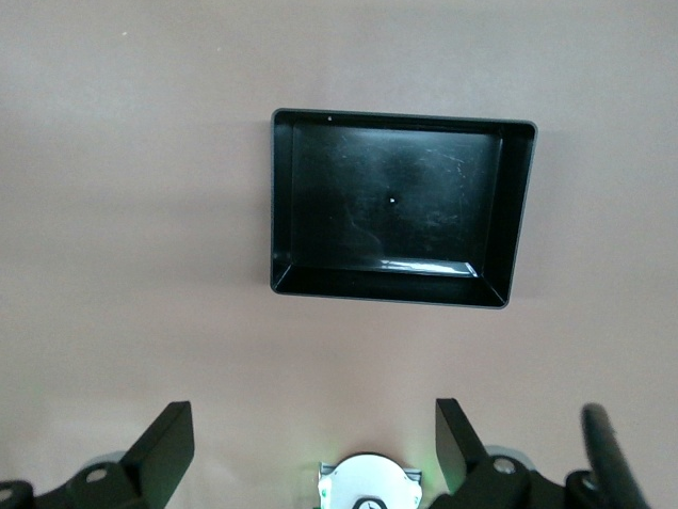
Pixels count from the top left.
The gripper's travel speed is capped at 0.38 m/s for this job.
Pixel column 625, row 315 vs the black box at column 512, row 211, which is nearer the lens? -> The black box at column 512, row 211
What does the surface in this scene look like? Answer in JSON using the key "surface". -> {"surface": "a plain, smooth, pale beige or off-white surface"}
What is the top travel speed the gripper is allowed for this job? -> The gripper may travel at up to 0.38 m/s.
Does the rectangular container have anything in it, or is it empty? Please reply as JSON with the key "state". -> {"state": "empty"}
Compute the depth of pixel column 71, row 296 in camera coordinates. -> 0.710 m
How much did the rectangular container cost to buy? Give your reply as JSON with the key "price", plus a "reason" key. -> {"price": null, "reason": "The photo can't show what it cost."}
